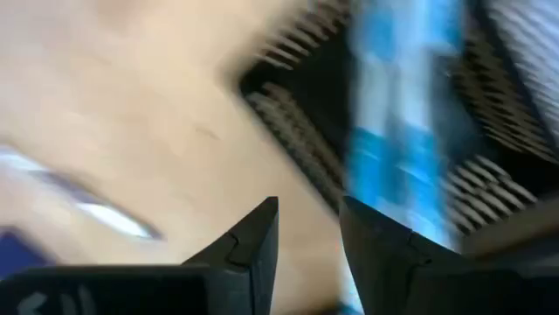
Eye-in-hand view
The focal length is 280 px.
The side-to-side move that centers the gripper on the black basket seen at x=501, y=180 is 5 inches to the right.
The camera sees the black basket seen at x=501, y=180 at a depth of 7 inches.
